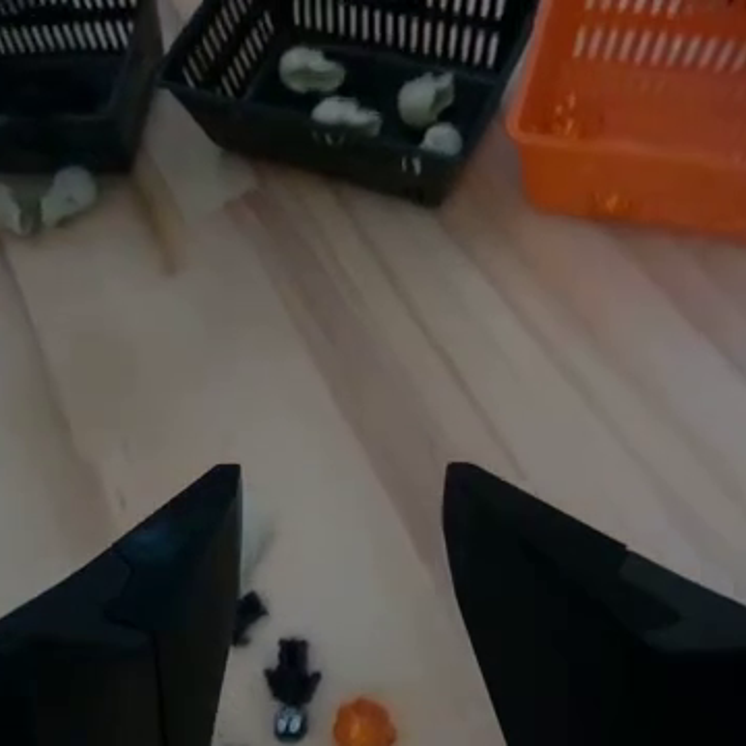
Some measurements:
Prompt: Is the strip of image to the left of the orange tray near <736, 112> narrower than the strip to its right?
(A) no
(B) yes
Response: (A) no

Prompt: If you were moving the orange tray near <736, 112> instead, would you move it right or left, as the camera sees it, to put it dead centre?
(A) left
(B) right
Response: (A) left

